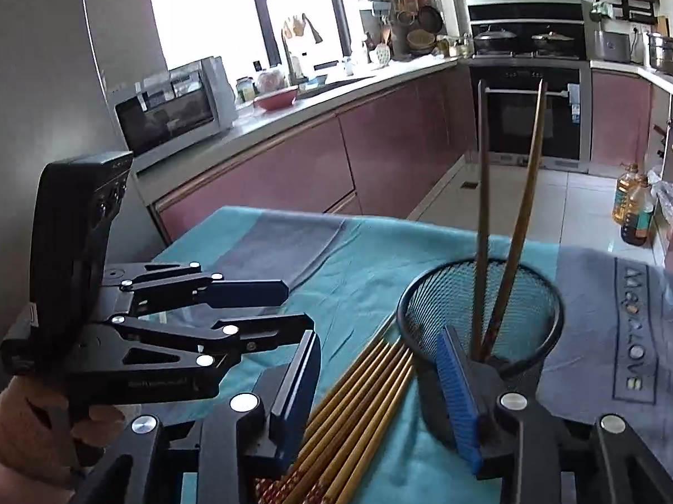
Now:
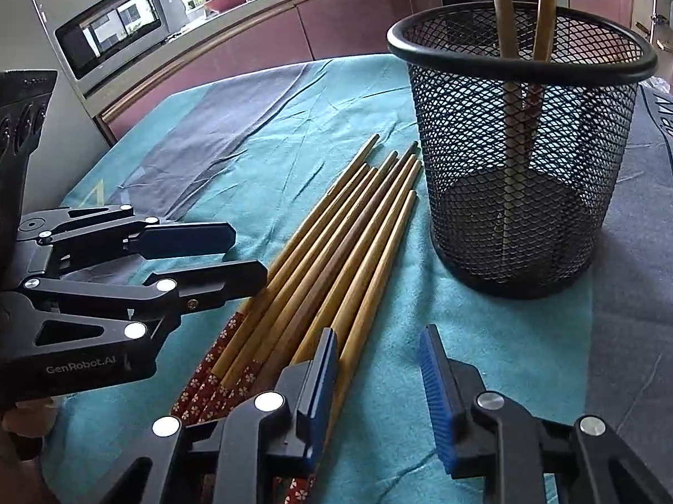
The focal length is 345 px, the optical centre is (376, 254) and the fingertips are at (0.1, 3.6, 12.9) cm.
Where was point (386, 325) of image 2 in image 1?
[383, 458]
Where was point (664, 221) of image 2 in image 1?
[592, 396]
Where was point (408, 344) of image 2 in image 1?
[394, 472]
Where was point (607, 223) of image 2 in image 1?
[541, 401]
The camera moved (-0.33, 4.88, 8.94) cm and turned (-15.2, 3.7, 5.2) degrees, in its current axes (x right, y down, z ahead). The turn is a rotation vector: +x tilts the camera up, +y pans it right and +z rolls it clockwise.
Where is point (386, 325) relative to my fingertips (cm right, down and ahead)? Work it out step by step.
Same point in image 1: (383, 458)
Lens distortion: too large to triangulate
Depth: about 13.5 cm
Right of the camera = (x - centre x) * depth / focal length = (386 - 376) * 13.5 / 345 = 0.4 cm
Down from the camera = (y - centre y) * depth / focal length = (325 - 254) * 13.5 / 345 = 2.8 cm
From the fingertips = (right, down, depth) - fingertips = (0.4, 2.8, 13.5) - (0.1, 3.6, 12.9) = (0.3, -0.8, 0.6) cm
Would the fingertips close on that exact spot? maybe
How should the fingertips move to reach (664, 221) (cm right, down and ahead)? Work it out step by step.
Same point in image 1: (592, 396)
Lens distortion: too large to triangulate
Depth: about 13.1 cm
Right of the camera: about 14.9 cm
Down from the camera: about -1.7 cm
From the fingertips = (right, down, depth) - fingertips = (14.9, -1.7, 13.1) - (0.1, 3.6, 12.9) = (14.8, -5.3, 0.2) cm
Would the fingertips close on that exact spot? no
